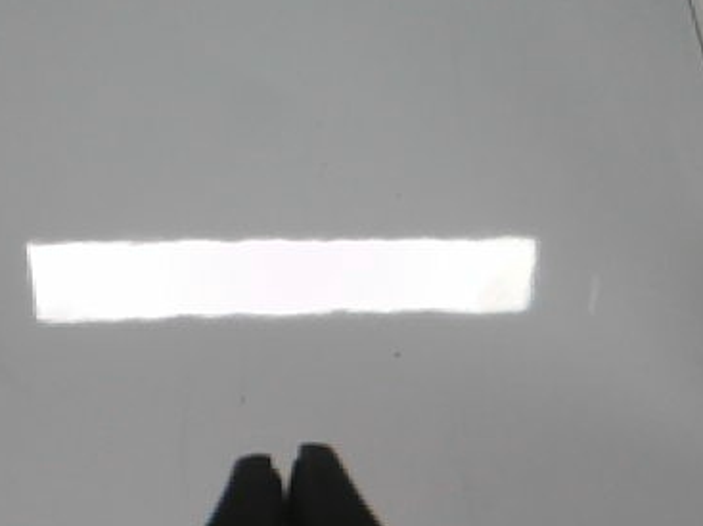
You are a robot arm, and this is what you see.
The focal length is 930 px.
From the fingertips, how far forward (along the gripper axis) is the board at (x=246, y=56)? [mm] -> 221 mm
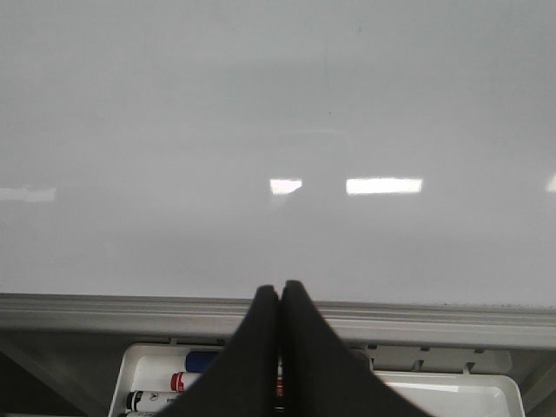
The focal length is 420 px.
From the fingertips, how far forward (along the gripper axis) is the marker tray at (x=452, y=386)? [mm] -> 171 mm
